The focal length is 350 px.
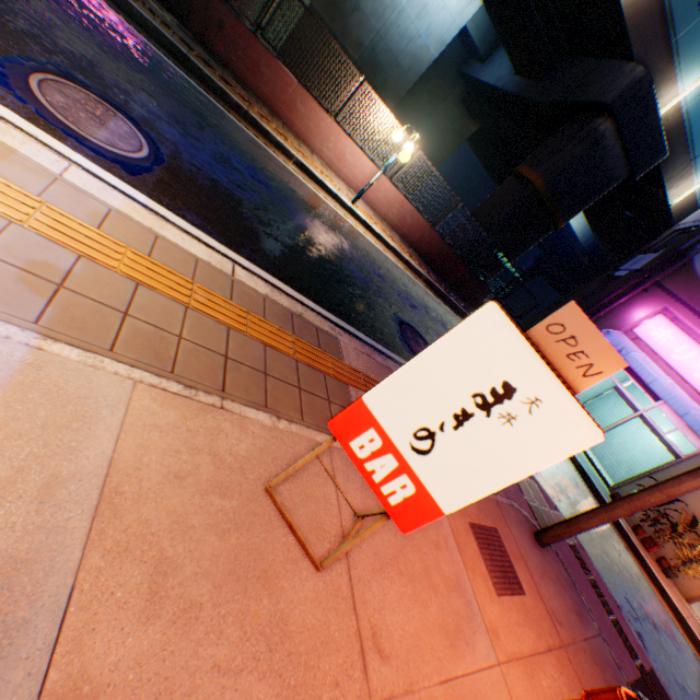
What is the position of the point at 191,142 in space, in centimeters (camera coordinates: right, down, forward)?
(-228, -299, 505)

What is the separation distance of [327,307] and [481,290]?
1239cm

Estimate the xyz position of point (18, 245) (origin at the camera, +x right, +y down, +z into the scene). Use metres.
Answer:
(-1.85, -0.58, 1.95)

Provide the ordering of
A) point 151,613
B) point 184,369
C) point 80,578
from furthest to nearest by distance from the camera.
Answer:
point 184,369 > point 151,613 > point 80,578

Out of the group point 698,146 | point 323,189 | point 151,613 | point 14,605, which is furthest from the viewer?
point 698,146

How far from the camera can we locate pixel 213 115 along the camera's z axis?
6.54 metres

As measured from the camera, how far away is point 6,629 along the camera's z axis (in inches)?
44.4

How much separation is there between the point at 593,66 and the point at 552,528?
1716 cm

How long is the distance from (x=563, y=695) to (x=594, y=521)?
2.00 metres

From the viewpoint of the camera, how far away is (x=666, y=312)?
1312 centimetres

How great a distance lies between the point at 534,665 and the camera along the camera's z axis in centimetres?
304

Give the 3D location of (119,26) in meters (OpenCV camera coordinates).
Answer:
(-3.81, -5.34, 5.79)

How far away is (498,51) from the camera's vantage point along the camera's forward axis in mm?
18375

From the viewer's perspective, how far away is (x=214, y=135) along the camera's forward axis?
5938 millimetres

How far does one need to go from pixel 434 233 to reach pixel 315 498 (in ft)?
40.3

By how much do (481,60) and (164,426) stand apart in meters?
24.8

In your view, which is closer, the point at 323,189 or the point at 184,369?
the point at 184,369

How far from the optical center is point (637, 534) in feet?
35.2

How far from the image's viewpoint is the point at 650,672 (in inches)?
192

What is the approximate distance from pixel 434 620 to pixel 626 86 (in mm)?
17195

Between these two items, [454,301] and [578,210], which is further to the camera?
[578,210]

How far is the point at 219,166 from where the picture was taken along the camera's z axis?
5242mm

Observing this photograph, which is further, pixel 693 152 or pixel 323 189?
pixel 693 152
